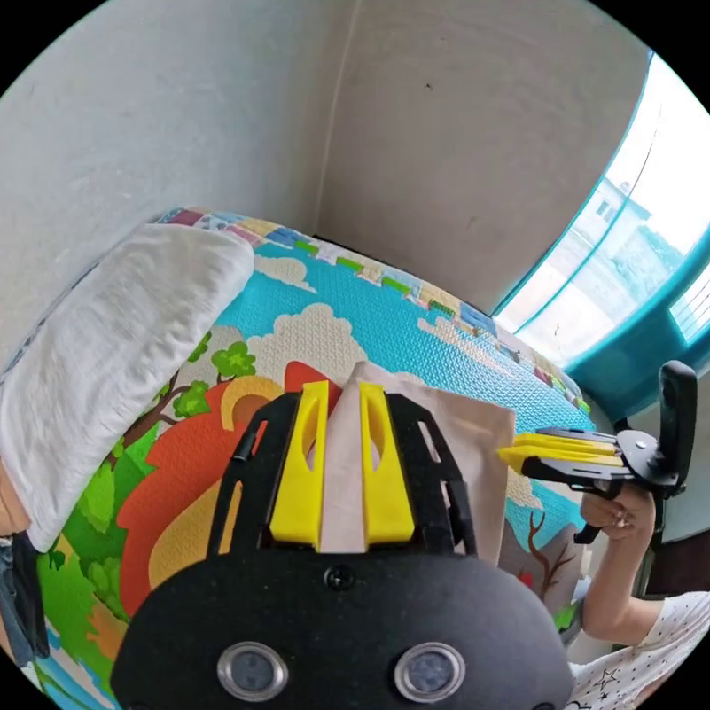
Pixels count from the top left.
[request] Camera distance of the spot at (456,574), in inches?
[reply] Approximately 1.6 in.
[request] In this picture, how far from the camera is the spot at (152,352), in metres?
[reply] Approximately 0.206 m.
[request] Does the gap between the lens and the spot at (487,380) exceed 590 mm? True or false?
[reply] False.
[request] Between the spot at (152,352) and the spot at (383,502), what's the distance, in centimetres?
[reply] Approximately 26.3 cm.
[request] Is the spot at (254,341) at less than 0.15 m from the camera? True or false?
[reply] False.
